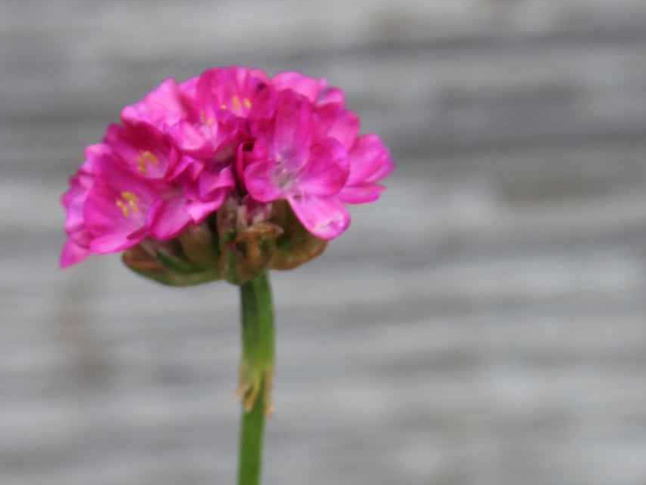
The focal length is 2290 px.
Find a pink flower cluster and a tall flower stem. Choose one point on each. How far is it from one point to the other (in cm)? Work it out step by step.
Pink flower cluster: pixel (224, 162), depth ≈ 15.5 cm
Tall flower stem: pixel (251, 460), depth ≈ 16.1 cm
Difference in the image plane ≈ 2.0 cm
Depth difference = 16.1 − 15.5 = 0.6 cm
Distance = √(difference in the image plane² + depth difference²) = √(2.0² + 0.6²) = 2.1 cm
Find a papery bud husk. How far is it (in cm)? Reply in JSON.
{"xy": [228, 246], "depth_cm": 15.6}
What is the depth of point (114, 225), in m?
0.160
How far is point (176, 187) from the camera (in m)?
0.155
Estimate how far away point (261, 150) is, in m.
0.155
